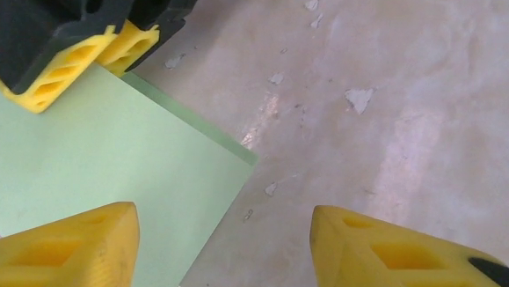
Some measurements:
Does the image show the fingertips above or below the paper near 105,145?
below
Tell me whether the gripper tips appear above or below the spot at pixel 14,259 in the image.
above
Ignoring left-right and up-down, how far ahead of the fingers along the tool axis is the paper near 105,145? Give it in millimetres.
44 millimetres
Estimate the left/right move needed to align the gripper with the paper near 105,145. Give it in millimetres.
47 millimetres left
